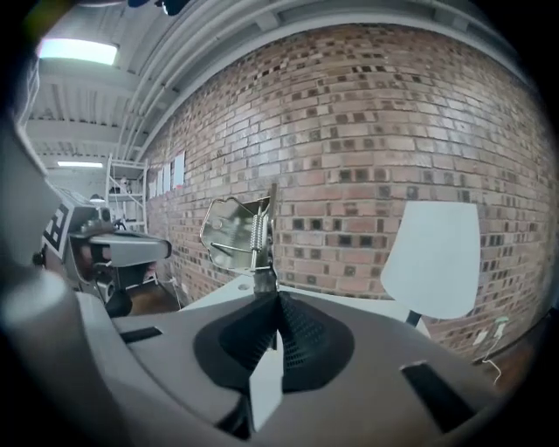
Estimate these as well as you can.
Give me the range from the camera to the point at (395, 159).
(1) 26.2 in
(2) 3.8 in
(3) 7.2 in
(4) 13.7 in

4

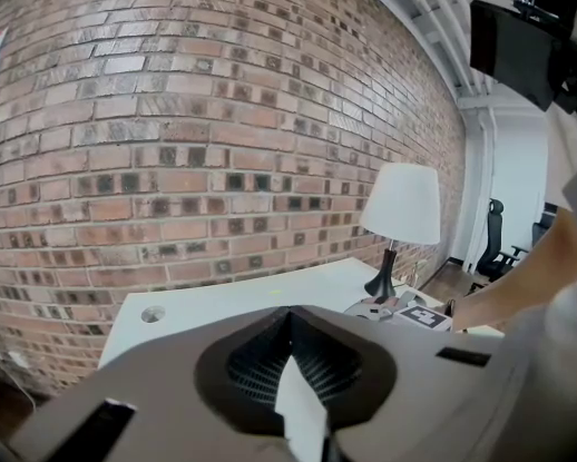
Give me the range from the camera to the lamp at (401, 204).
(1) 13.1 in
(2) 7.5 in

1

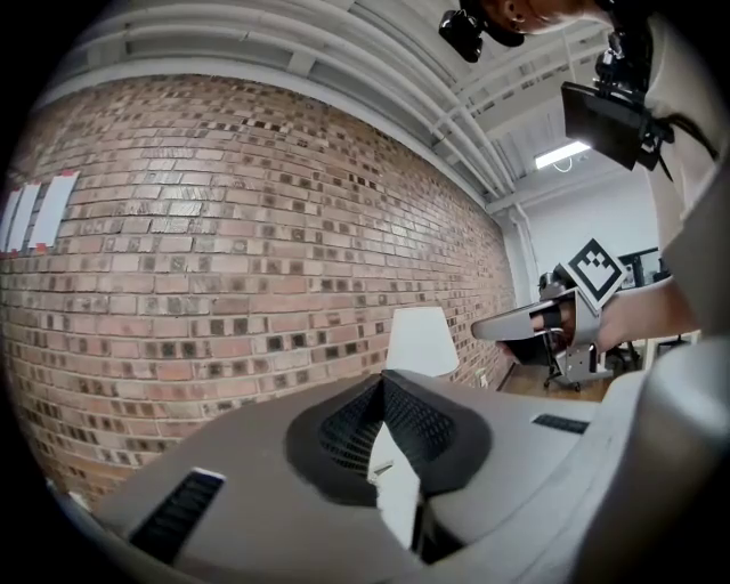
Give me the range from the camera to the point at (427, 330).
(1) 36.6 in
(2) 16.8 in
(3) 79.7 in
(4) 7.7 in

2

